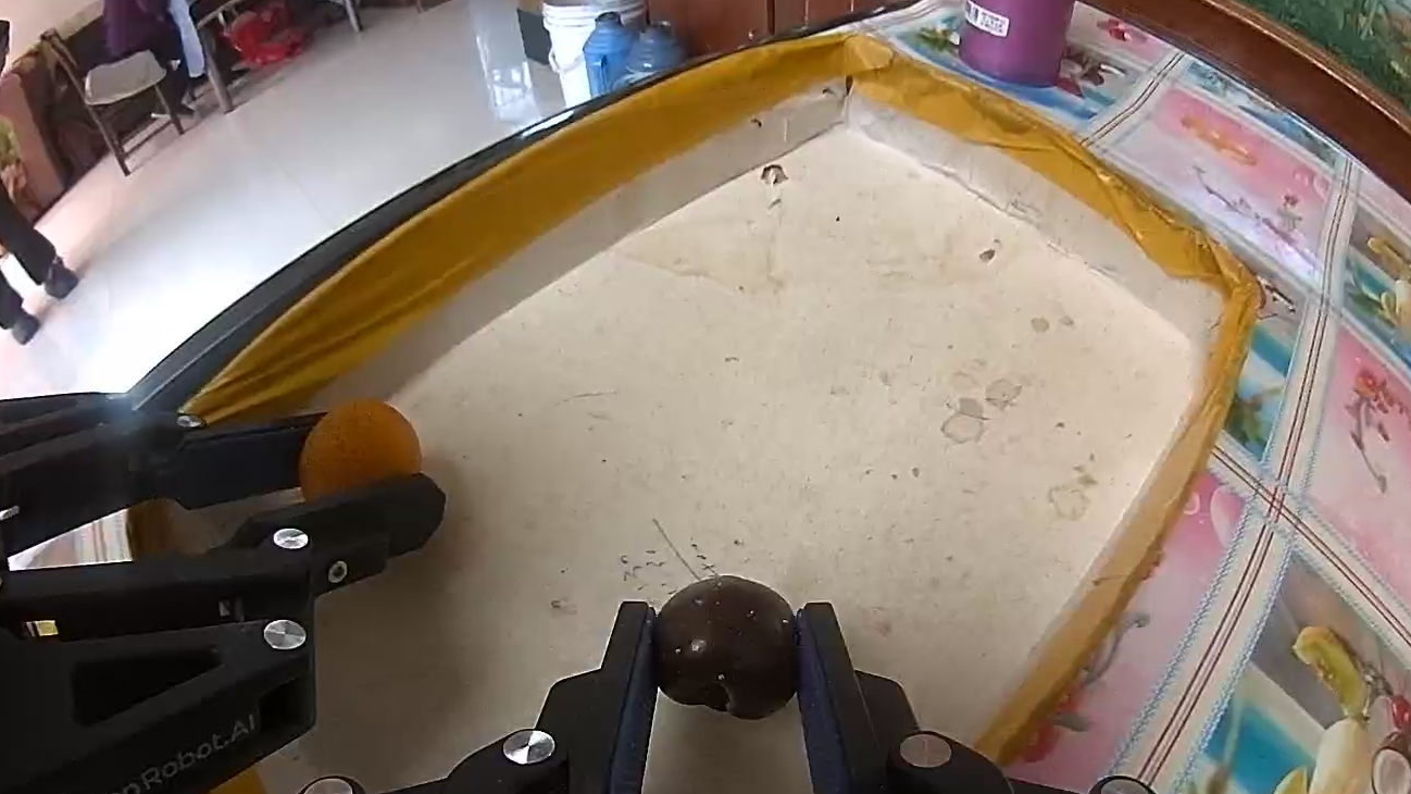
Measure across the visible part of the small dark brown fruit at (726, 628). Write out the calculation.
Physical span ≈ 2.5 cm
Endpoints: (726, 575), (726, 714)
Span in the image = 714 − 575 = 139 px
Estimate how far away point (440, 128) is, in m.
1.829
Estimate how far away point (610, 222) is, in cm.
21.3
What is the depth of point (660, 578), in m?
0.156
